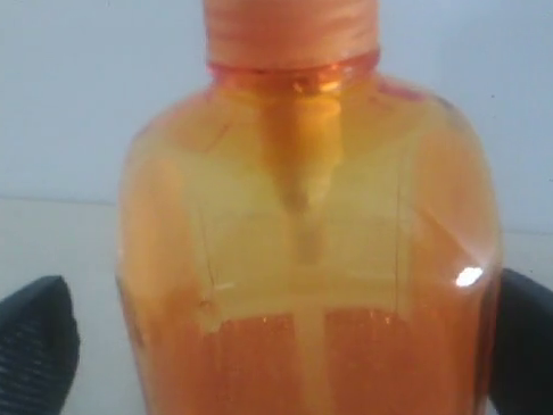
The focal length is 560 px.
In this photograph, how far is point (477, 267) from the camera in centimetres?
42.7

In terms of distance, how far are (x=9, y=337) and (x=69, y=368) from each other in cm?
2.7

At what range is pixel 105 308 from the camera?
0.396 metres

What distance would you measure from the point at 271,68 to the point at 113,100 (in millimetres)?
137

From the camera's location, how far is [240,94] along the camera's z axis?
0.462m

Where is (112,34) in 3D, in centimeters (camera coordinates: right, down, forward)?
(-13.0, -13.7, 44.0)

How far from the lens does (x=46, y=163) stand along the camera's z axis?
0.517 m

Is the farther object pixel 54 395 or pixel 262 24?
pixel 262 24

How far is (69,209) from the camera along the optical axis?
52.6 centimetres

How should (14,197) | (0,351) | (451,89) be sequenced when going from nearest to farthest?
(0,351), (451,89), (14,197)

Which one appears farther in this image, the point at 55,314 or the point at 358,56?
the point at 358,56

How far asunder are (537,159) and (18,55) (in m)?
0.419

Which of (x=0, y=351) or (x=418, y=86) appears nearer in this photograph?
(x=0, y=351)

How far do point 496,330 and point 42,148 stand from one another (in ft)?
1.580

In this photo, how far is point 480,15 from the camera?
37.0 centimetres

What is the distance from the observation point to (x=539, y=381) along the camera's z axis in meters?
0.092

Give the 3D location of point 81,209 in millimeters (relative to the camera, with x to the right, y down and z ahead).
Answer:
(-182, 2, 525)

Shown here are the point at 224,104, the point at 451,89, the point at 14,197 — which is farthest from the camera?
the point at 14,197

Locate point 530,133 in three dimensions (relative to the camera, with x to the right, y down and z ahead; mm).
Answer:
(183, -53, 404)

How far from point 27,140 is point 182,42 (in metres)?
0.183

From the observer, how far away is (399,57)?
399 mm

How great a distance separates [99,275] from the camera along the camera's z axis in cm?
43.2

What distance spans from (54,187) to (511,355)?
19.65 inches
